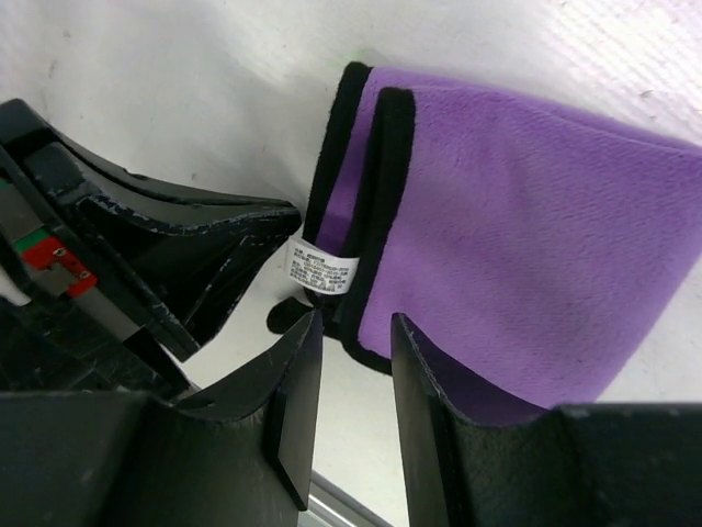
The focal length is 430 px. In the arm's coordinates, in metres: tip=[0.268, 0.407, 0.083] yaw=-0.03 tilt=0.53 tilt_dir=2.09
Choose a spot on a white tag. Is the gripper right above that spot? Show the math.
White tag: pixel (325, 273)
Going straight down, the gripper lands at: (391, 263)
Offset right in the image ≈ -0.029 m
Offset up in the image ≈ -0.005 m
Image right, in the arm's axes = (cos(yaw), sin(yaw)) = (cos(-0.03), sin(-0.03)) = (1.000, -0.030)
Image up, in the arm's axes = (-sin(yaw), cos(yaw)) = (0.030, 1.000)
Move = offset right * image right + offset up * image up = -0.029 * (1.000, -0.030) + (-0.005) * (0.030, 1.000) = (-0.029, -0.004) m
New position = tip + move = (0.268, 0.407) + (-0.029, -0.004) = (0.239, 0.403) m
Length of the move = sqrt((-0.029)^2 + (-0.004)^2) = 0.029 m
Lined up (within 0.02 m)? 0.029 >= 0.02, so no
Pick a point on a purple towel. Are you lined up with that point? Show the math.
Purple towel: pixel (530, 227)
Going straight down, the gripper lands at: (391, 263)
Offset right in the image ≈ 0.055 m
Offset up in the image ≈ 0.024 m
Image right, in the arm's axes = (cos(yaw), sin(yaw)) = (cos(-0.03), sin(-0.03)) = (1.000, -0.030)
Image up, in the arm's axes = (-sin(yaw), cos(yaw)) = (0.030, 1.000)
Move = offset right * image right + offset up * image up = 0.055 * (1.000, -0.030) + 0.024 * (0.030, 1.000) = (0.056, 0.022) m
New position = tip + move = (0.268, 0.407) + (0.056, 0.022) = (0.324, 0.429) m
Length of the move = sqrt(0.056^2 + 0.022^2) = 0.060 m
Lined up (within 0.02 m)? 0.060 >= 0.02, so no
